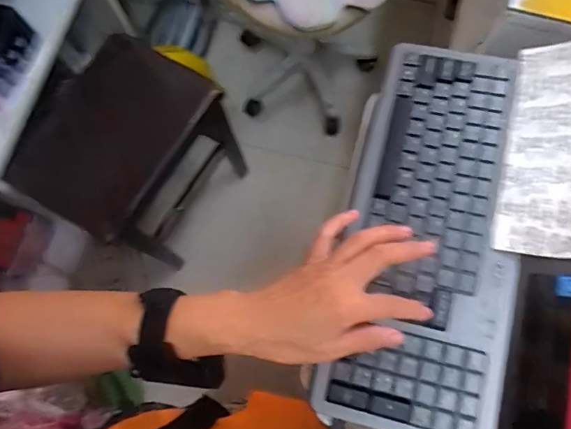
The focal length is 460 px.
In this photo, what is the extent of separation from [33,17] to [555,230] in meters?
1.11

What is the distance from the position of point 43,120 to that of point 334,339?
90.5 cm

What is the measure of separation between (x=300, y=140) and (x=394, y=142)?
0.92 meters

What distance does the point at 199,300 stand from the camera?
14.69 inches

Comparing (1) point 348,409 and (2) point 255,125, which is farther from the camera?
(2) point 255,125

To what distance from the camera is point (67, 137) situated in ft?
3.37

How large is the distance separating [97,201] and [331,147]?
2.130 ft

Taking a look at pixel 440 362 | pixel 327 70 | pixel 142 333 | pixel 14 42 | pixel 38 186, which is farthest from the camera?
pixel 327 70

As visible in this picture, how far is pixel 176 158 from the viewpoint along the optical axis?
1029 mm

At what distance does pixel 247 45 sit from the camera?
4.634 ft

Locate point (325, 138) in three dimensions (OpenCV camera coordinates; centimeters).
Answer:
(12.0, -22.5, 136.7)

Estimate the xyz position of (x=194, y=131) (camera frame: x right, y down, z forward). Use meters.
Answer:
(-0.194, -0.179, 1.008)

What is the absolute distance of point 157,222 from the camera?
1062mm

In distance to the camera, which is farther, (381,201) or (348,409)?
(381,201)

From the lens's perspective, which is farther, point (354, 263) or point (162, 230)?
point (162, 230)

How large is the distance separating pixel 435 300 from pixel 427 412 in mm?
98

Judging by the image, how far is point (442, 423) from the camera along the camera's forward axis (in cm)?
39.8

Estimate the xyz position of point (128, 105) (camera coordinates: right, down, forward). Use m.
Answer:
(-0.322, -0.225, 0.981)

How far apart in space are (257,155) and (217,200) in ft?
0.59

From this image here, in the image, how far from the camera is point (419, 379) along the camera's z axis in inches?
16.11

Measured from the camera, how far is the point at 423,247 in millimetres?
389

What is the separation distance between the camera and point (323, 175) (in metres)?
1.37

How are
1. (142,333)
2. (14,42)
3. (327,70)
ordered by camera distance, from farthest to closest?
(327,70) → (14,42) → (142,333)
